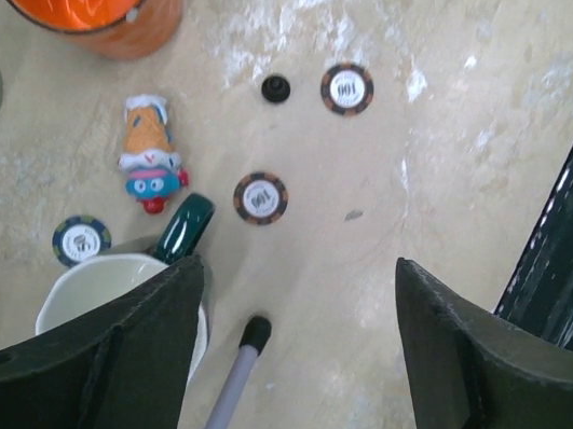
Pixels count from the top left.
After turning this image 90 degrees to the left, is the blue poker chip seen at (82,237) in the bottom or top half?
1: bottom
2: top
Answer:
1
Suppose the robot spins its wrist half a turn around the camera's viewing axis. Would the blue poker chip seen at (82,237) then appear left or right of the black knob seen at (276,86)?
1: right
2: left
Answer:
1
